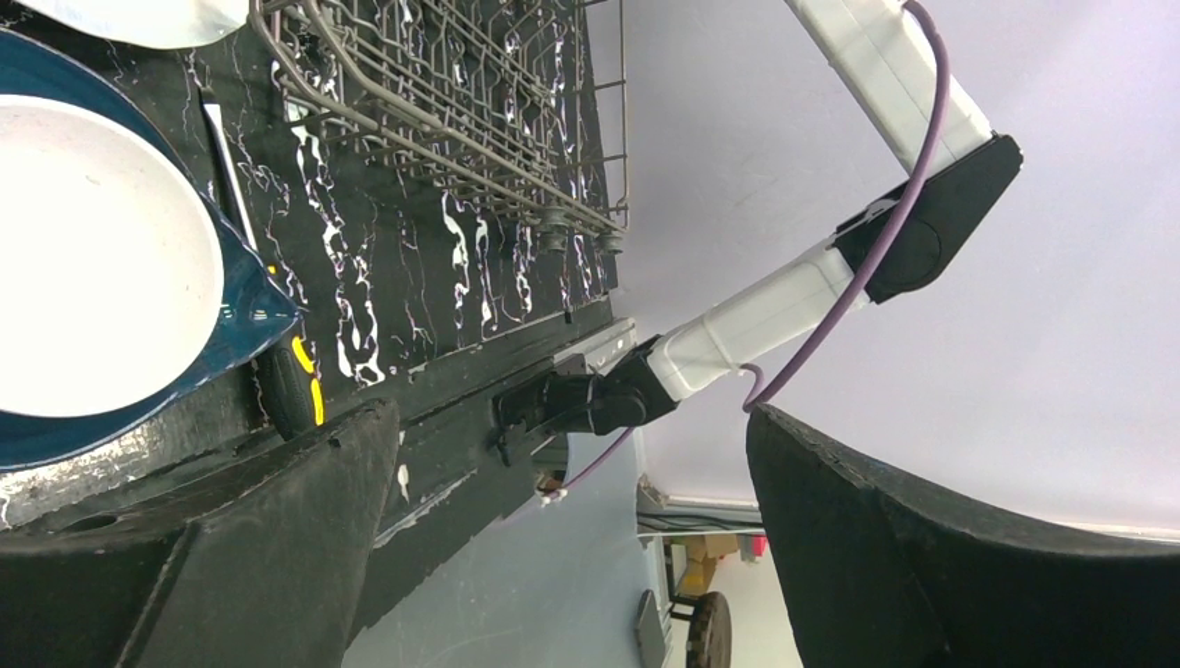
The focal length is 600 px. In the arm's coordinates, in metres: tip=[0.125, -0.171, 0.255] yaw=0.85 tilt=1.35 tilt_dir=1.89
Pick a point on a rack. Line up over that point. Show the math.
Rack: at (444, 84)
Spot straight below the gripper: (123, 410)
Error right in the image ≈ 0.248 m
Error up in the image ≈ 0.272 m
Image right, in the arm's axes = (cos(yaw), sin(yaw)) = (cos(0.85), sin(0.85)) = (0.660, 0.751)
Image up, in the arm's axes = (-sin(yaw), cos(yaw)) = (-0.751, 0.660)
Move = error right * image right + error up * image up = 0.248 * (0.660, 0.751) + 0.272 * (-0.751, 0.660) = (-0.041, 0.366) m
New position = tip + move = (0.125, -0.171) + (-0.041, 0.366) = (0.084, 0.195) m
Length of the move = sqrt((-0.041)^2 + 0.366^2) = 0.368 m
Lined up already (within 0.02 m)? 0.368 >= 0.02, so no
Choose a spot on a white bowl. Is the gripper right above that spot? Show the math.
White bowl: at (112, 279)
Spot straight below the gripper: (123, 410)
Error right in the image ≈ -0.007 m
Error up in the image ≈ 0.049 m
Image right, in the arm's axes = (cos(yaw), sin(yaw)) = (cos(0.85), sin(0.85)) = (0.660, 0.751)
Image up, in the arm's axes = (-sin(yaw), cos(yaw)) = (-0.751, 0.660)
Move = error right * image right + error up * image up = -0.007 * (0.660, 0.751) + 0.049 * (-0.751, 0.660) = (-0.041, 0.027) m
New position = tip + move = (0.125, -0.171) + (-0.041, 0.027) = (0.084, -0.144) m
Length of the move = sqrt((-0.041)^2 + 0.027^2) = 0.049 m
Lined up (within 0.02 m)? 0.049 >= 0.02, so no
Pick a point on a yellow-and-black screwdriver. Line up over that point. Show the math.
Yellow-and-black screwdriver: at (288, 383)
Spot straight below the gripper: (123, 410)
Error right in the image ≈ 0.103 m
Error up in the image ≈ 0.016 m
Image right, in the arm's axes = (cos(yaw), sin(yaw)) = (cos(0.85), sin(0.85)) = (0.660, 0.751)
Image up, in the arm's axes = (-sin(yaw), cos(yaw)) = (-0.751, 0.660)
Move = error right * image right + error up * image up = 0.103 * (0.660, 0.751) + 0.016 * (-0.751, 0.660) = (0.056, 0.088) m
New position = tip + move = (0.125, -0.171) + (0.056, 0.088) = (0.181, -0.083) m
Length of the move = sqrt(0.056^2 + 0.088^2) = 0.104 m
Lined up already (within 0.02 m)? 0.104 >= 0.02, so no
